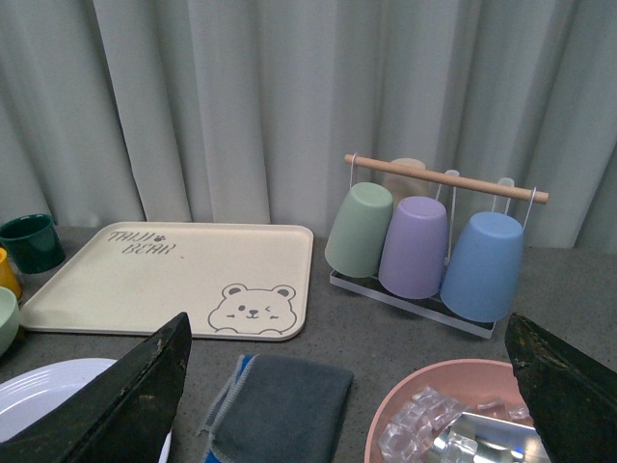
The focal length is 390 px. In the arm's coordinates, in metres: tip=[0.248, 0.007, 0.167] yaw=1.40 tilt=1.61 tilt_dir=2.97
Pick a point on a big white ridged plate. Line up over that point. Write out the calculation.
Big white ridged plate: pixel (44, 392)
Spot straight below the gripper: below the picture
Offset right in the picture ≈ -0.300 m
Offset up in the picture ≈ 0.203 m
Picture right, in the arm's axes = (cos(yaw), sin(yaw)) = (cos(1.40), sin(1.40)) = (0.170, 0.985)
Picture up, in the arm's axes = (-sin(yaw), cos(yaw)) = (-0.985, 0.170)
Move = offset right × picture right + offset up × picture up = -0.300 × (0.170, 0.985) + 0.203 × (-0.985, 0.170) = (-0.251, -0.261) m
Goal = tip + move = (0.248, 0.007) + (-0.251, -0.261) = (-0.003, -0.254) m
Distance to move = √((-0.251)² + (-0.261)²) = 0.362 m
Lined up to begin with (within 0.02 m)? 0.362 ≥ 0.02, so no
